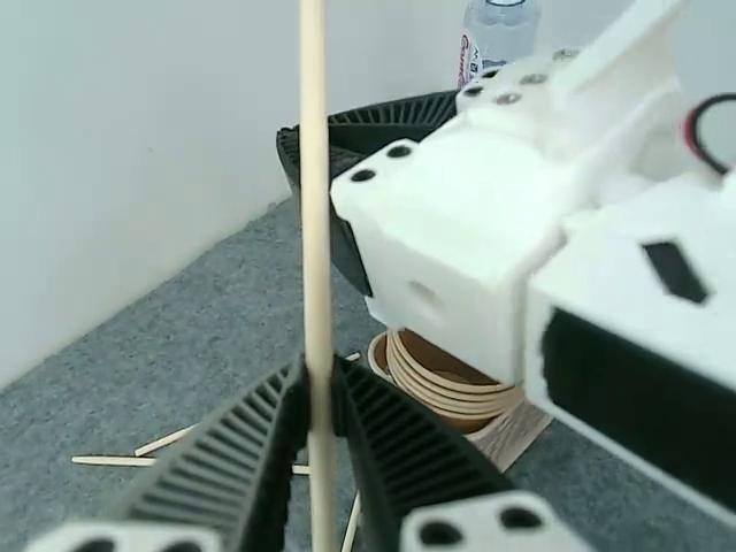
For the wooden chopstick at <311, 173> versus the spot at <664, 373>, closer to the camera is the spot at <664, 373>.
The spot at <245, 132> lies at roughly 555 millimetres from the camera.
The distance separating the wooden chopstick at <311, 173> and the spot at <248, 129> is roughly 469 millimetres.
The z-distance from the camera to the spot at <22, 399> is 418 millimetres.
The Euclidean distance from the spot at <245, 132> to the spot at <319, 447> measures 484 millimetres.
Of the spot at <319, 447> and the spot at <702, 362>, the camera is farther from the spot at <319, 447>.
